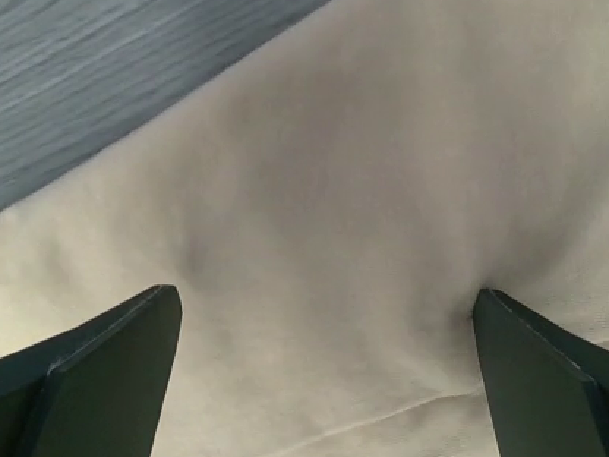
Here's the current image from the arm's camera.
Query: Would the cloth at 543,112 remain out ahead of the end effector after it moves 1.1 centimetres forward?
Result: yes
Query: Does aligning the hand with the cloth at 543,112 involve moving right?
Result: yes
